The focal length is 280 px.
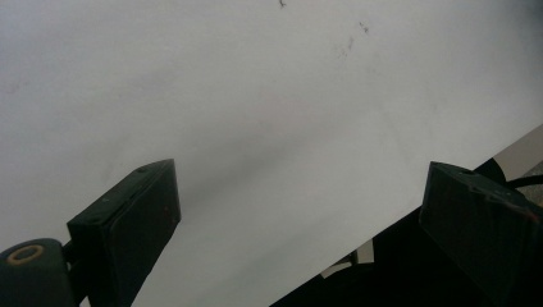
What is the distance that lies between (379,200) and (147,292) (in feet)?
0.573

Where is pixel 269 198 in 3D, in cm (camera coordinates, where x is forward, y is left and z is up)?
(18.3, 0.1, -2.9)

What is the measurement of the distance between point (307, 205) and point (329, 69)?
0.309ft

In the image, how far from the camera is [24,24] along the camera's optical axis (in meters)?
0.130

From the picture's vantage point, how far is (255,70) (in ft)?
0.552

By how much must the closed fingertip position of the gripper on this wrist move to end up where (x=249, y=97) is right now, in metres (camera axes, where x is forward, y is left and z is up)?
(0.055, 0.023, 0.042)

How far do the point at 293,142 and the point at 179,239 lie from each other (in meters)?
0.093

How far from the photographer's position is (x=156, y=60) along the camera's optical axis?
0.149 meters

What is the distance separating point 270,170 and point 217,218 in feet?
0.148

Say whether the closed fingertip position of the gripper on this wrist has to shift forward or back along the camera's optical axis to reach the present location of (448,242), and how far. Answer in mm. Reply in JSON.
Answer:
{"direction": "back", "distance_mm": 35}

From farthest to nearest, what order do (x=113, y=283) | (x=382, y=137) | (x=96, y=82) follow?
(x=382, y=137) → (x=96, y=82) → (x=113, y=283)

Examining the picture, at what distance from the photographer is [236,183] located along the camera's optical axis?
0.572 feet

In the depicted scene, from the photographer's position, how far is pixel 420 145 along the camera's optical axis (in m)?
0.227

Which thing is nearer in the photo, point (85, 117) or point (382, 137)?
point (85, 117)

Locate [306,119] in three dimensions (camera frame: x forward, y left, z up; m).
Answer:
(0.185, -0.023, 0.023)

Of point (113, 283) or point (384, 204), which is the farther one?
point (384, 204)

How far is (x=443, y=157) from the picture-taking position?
0.784 ft

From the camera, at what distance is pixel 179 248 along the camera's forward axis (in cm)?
16.9

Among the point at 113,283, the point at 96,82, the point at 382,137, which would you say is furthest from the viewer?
the point at 382,137

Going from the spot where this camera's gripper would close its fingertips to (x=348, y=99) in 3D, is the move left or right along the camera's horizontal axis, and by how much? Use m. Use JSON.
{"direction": "right", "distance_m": 0.045}

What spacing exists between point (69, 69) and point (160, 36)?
0.156ft

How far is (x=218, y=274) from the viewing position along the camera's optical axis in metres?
0.179

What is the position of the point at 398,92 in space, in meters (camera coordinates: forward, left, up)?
(0.212, -0.097, 0.047)

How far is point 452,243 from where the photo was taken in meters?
0.077

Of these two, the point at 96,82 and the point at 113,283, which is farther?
the point at 96,82

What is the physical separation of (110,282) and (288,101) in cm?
13.8

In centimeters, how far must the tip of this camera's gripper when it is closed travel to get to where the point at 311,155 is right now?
7.9
